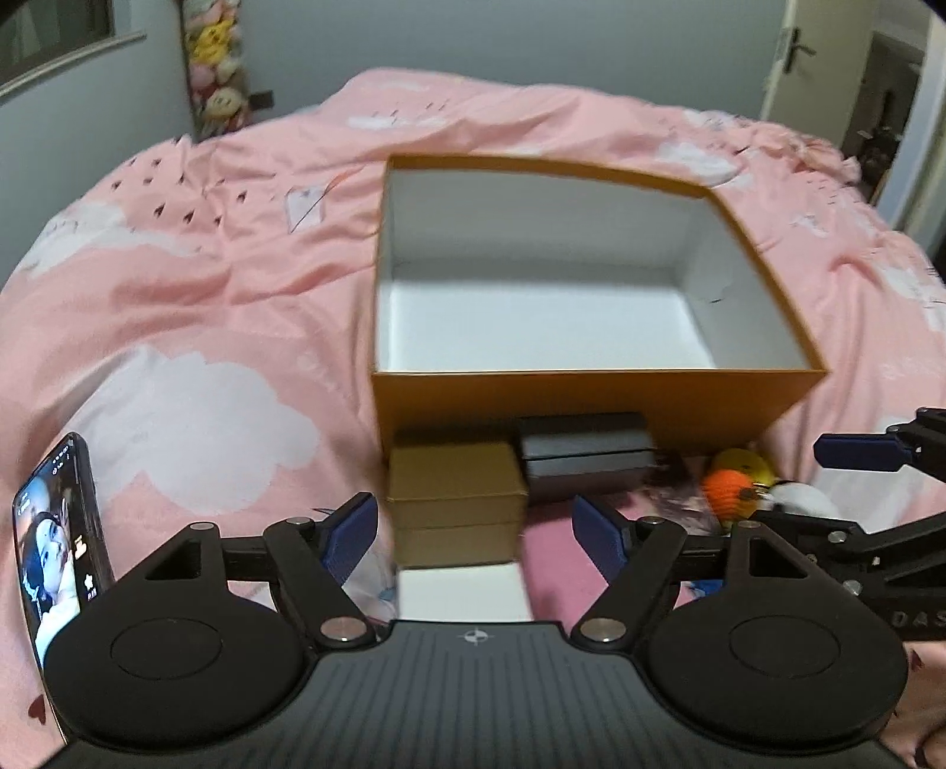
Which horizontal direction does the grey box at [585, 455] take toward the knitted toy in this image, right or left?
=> right
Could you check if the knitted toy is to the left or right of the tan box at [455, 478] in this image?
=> right
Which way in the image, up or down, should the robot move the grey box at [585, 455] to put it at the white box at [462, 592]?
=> down
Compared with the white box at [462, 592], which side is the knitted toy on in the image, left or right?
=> right
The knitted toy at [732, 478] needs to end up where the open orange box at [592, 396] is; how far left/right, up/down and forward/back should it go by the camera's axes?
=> 11.3 cm left, 5.6 cm up, 3.0 cm back
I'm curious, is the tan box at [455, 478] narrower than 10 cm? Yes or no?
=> yes
